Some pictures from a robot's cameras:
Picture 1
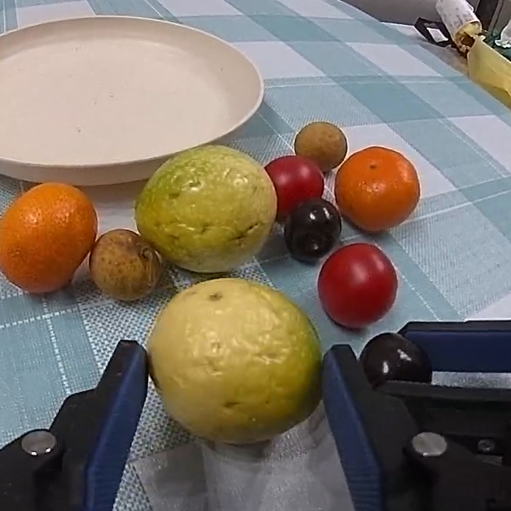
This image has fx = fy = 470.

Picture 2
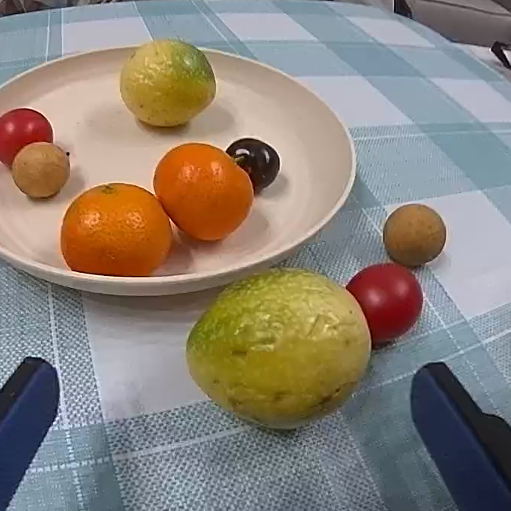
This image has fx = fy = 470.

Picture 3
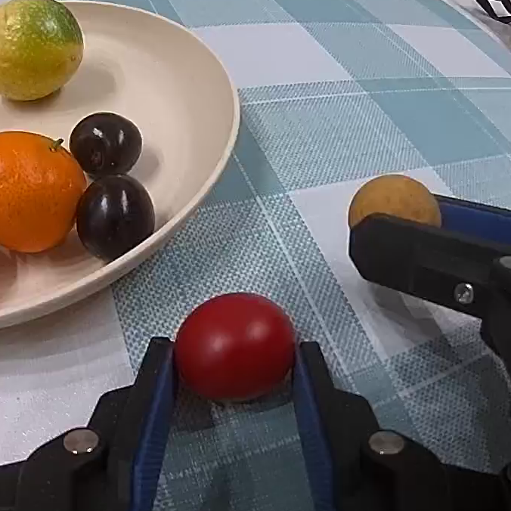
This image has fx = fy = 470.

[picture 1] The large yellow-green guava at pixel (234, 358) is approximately 4.5 cm in width.
